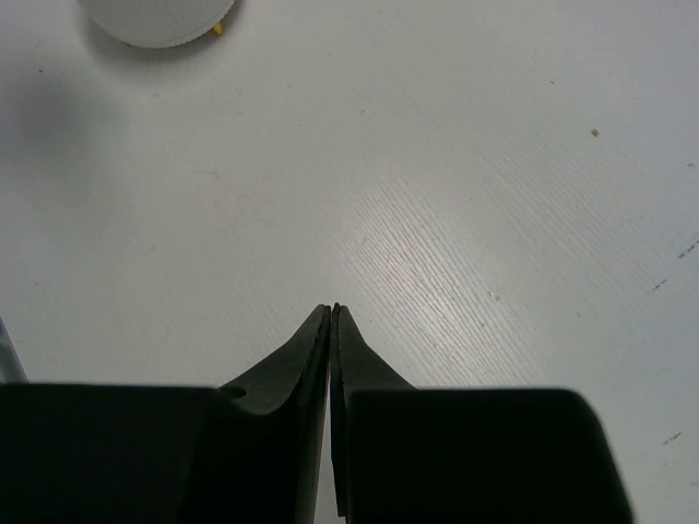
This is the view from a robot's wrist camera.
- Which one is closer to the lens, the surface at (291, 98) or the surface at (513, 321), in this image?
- The surface at (513, 321) is closer to the camera.
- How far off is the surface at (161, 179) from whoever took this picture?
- The surface at (161, 179) sits about 36.2 cm away.
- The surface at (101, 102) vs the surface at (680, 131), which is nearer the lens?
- The surface at (680, 131) is closer.
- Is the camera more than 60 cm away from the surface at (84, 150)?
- No
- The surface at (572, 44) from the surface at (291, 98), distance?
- It's about 24.3 cm.
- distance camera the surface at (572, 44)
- It's roughly 35.7 cm from the lens.
